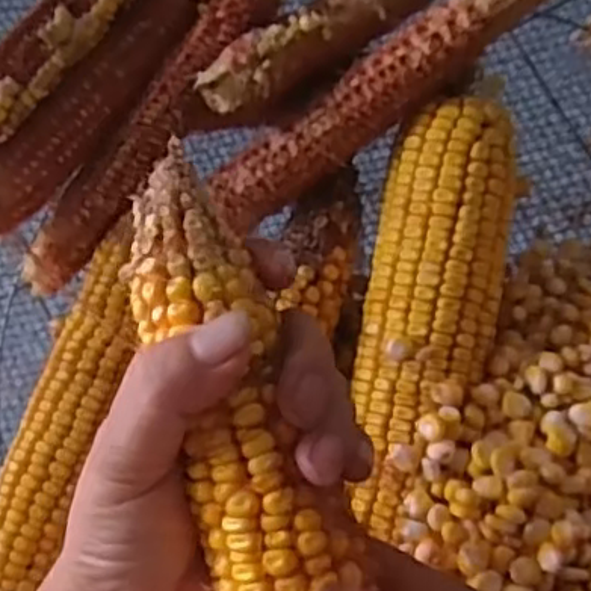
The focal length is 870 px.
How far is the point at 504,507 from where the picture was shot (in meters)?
0.325

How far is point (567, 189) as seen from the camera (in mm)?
403

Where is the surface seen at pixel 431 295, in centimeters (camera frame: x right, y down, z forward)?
(5.4, 0.0, 35.2)

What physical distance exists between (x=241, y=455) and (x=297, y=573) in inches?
1.35

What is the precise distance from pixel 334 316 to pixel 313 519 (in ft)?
0.499

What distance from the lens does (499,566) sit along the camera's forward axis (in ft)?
1.050

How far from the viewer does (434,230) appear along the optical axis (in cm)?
35.6

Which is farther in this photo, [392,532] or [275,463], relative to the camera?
[392,532]

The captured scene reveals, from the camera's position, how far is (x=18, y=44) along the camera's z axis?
1.199 feet

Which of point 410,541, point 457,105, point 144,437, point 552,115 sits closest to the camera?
point 144,437

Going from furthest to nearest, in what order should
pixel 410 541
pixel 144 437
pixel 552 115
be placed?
pixel 552 115 → pixel 410 541 → pixel 144 437

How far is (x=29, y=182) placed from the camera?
1.239ft

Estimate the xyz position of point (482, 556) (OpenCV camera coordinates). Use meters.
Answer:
(0.068, 0.095, 0.321)

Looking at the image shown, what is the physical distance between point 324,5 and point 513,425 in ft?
0.628

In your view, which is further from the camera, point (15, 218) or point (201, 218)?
point (15, 218)

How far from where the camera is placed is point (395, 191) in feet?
1.216

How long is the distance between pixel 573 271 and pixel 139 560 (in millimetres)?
239

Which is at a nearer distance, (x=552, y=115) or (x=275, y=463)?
(x=275, y=463)

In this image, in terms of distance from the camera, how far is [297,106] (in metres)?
0.381

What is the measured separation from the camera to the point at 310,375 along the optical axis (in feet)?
0.781

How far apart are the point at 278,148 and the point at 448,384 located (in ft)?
0.399

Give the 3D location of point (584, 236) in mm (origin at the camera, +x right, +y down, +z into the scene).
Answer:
(128, -26, 398)

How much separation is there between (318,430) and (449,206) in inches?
5.93
